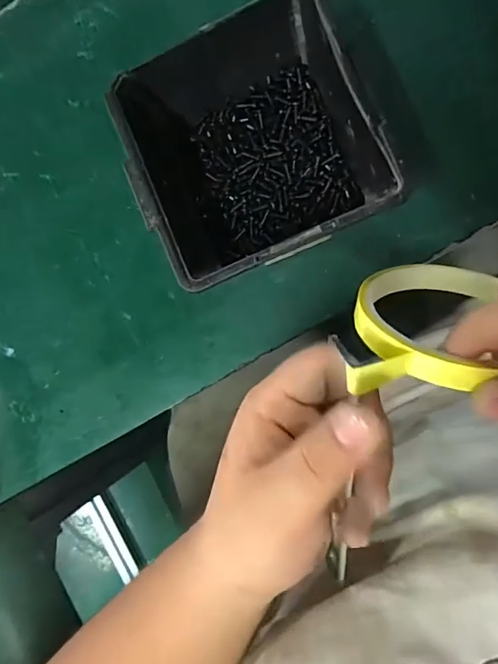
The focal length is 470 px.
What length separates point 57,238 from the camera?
0.308 meters

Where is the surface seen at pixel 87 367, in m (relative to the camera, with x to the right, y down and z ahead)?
(-0.103, 0.023, 0.303)

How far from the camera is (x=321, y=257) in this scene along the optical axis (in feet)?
0.887

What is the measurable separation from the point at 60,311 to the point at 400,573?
0.250 metres

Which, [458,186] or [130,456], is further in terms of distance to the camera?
[130,456]

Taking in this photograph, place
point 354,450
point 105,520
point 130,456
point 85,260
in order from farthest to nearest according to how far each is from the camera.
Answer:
point 105,520 > point 130,456 > point 85,260 > point 354,450

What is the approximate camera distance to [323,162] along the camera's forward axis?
264 mm

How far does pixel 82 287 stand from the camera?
0.304 meters

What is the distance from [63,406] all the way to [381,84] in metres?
0.281

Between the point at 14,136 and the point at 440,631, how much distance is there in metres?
0.372

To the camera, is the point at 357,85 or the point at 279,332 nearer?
the point at 357,85

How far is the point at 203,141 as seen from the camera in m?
0.274

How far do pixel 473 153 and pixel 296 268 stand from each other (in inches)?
4.81

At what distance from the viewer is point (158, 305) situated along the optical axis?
295mm

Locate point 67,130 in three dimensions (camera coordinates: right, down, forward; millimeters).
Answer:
(-118, -132, 304)

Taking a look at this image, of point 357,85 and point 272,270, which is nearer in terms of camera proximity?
point 357,85

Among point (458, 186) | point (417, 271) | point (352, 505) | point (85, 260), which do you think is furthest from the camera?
point (85, 260)

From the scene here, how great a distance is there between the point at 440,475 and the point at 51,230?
0.288m

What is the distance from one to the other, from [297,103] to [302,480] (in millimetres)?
209

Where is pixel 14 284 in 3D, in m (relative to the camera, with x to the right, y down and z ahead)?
(-0.159, -0.032, 0.319)

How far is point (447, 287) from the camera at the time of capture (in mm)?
239

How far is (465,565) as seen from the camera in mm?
217

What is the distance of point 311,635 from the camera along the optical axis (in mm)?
226
